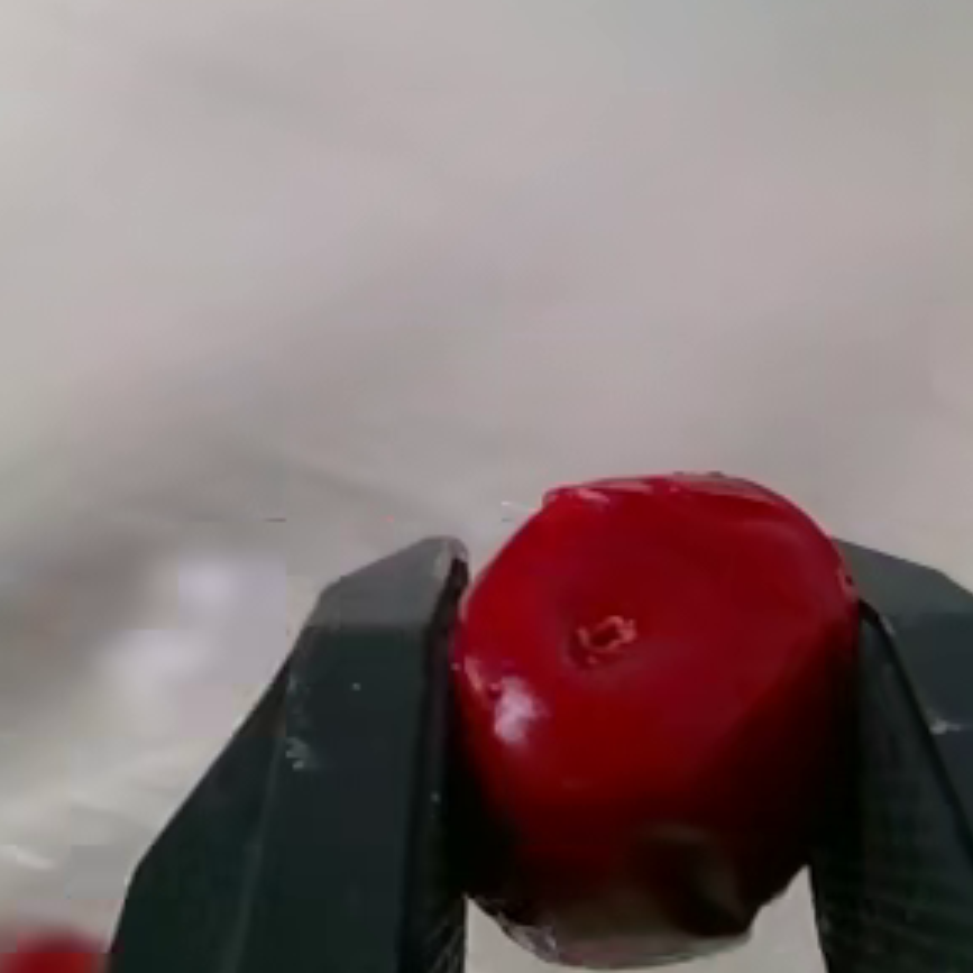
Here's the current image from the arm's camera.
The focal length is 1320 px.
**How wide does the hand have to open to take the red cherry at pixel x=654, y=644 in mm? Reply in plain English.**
My estimate is 22 mm.

